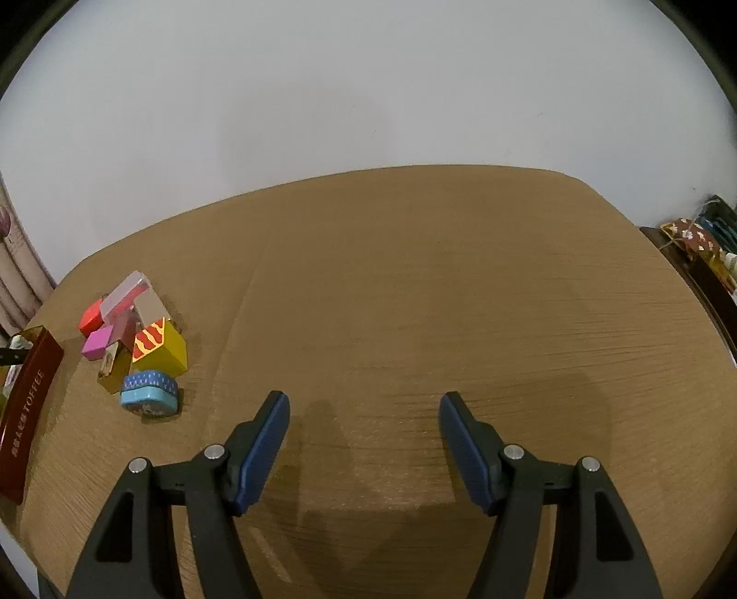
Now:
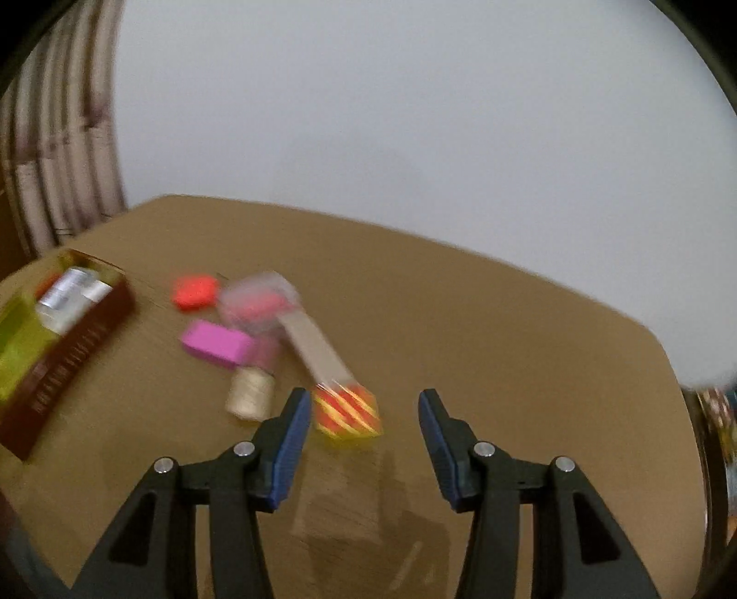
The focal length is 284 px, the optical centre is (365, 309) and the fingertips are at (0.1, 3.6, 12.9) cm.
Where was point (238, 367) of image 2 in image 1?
[106, 350]
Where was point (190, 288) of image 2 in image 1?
[87, 314]
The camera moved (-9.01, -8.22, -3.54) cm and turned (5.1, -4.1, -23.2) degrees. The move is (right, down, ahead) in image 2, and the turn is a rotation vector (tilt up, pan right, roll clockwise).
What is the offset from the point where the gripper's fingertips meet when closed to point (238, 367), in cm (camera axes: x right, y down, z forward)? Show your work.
Same point in image 1: (106, 350)
Lens distortion: too large to triangulate
Depth ≈ 21.6 cm
Right of the camera ≈ -10.6 cm
Down from the camera ≈ 4.9 cm
From the fingertips = (right, down, depth) − fingertips = (-10.6, 4.9, 21.6) − (0.1, 3.6, 12.9) = (-10.7, 1.3, 8.7) cm
Would the fingertips close on that exact spot? no
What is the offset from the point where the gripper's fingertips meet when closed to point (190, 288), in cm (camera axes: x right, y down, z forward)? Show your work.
Same point in image 1: (87, 314)
Lens distortion: too large to triangulate
Depth ≈ 27.8 cm
Right of the camera ≈ -19.9 cm
Down from the camera ≈ -2.3 cm
From the fingertips = (right, down, depth) − fingertips = (-19.9, -2.3, 27.8) − (0.1, 3.6, 12.9) = (-20.0, -5.9, 14.9) cm
Would the fingertips close on that exact spot? no
